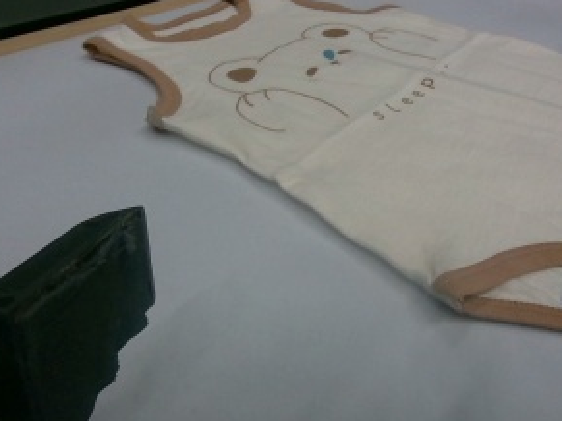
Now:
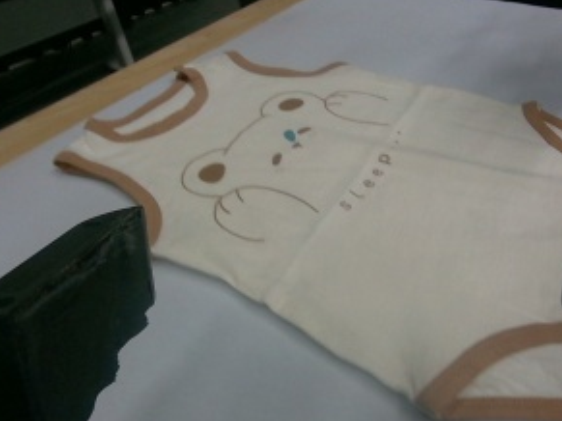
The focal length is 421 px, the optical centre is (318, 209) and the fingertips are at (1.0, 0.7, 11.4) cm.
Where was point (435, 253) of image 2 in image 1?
[473, 166]
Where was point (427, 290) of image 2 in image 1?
[460, 194]
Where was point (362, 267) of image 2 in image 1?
[388, 166]
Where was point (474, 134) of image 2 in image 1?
[529, 76]
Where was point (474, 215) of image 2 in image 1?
[521, 140]
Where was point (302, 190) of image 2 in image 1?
[333, 98]
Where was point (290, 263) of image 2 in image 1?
[309, 152]
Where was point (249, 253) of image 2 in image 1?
[267, 139]
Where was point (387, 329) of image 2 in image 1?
[409, 220]
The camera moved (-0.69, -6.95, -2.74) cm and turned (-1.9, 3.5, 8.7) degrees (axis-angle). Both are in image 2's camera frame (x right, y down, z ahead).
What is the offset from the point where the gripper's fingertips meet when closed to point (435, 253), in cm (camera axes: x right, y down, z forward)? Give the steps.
Match in image 1: (473, 166)
Lens distortion: small
With the camera's turn undone = (473, 166) rotated by (1.9, -3.5, -8.7) degrees = (436, 132)
Parallax in y = 132 - 253 = -121 px
Pixels from centre = 132 - 209 = -77 px
Depth = (focal length * move down - pixels from centre * move ahead) / parallax = (421 * (-6.95) - (-77) * (-2.74)) / (-121) = (-2925.95 - 210.98) / (-121) = -3136.93 / (-121) = 25.9 cm
Right of the camera = (x - centre x) * depth / focal length = (435 - 318) * 25.9 / 421 = 7.2 cm
Down from the camera = (y - centre y) * depth / focal length = (253 - 209) * 25.9 / 421 = 2.7 cm
Offset = (right, down, depth) - fingertips = (7.2, 2.7, 25.9) - (1.0, 0.7, 11.4) = (6.2, 2.0, 14.5) cm
Between the fingers? no
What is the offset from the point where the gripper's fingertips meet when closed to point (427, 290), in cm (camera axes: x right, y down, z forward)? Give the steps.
Match in image 1: (460, 194)
Lens distortion: small
With the camera's turn undone = (460, 194) rotated by (1.9, -3.5, -8.7) degrees = (427, 161)
Parallax in y = 161 - 290 = -129 px
Pixels from centre = 161 - 209 = -48 px
Depth = (focal length * move down - pixels from centre * move ahead) / parallax = (421 * (-6.95) - (-48) * (-2.74)) / (-129) = (-2925.95 - 131.52) / (-129) = -3057.47 / (-129) = 23.7 cm
Right of the camera = (x - centre x) * depth / focal length = (427 - 318) * 23.7 / 421 = 6.1 cm
Down from the camera = (y - centre y) * depth / focal length = (290 - 209) * 23.7 / 421 = 4.6 cm
Offset = (right, down, depth) - fingertips = (6.1, 4.6, 23.7) - (1.0, 0.7, 11.4) = (5.1, 3.9, 12.3) cm
Between the fingers? no
